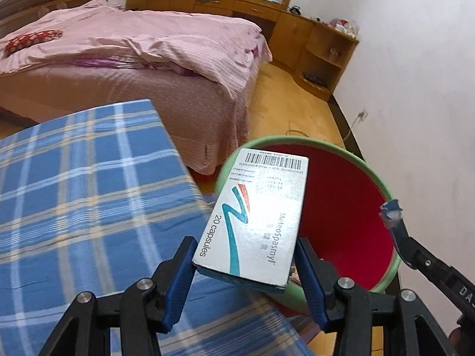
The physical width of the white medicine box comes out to 1.9 inches.
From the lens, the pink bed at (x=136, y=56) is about 24.1 inches away.
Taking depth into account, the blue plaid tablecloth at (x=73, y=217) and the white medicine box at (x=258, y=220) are 7.3 inches apart.
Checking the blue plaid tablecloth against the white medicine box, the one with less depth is the white medicine box.
